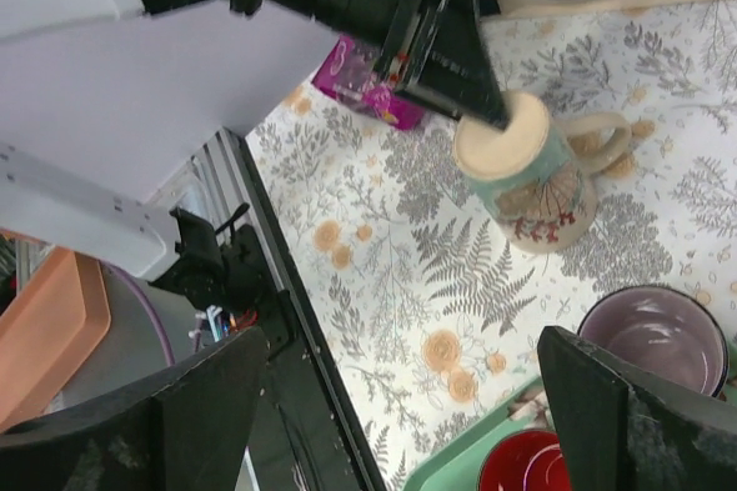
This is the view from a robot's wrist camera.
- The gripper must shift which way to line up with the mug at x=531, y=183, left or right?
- Right.
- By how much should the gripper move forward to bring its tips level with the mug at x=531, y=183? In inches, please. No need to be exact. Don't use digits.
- Eight inches.
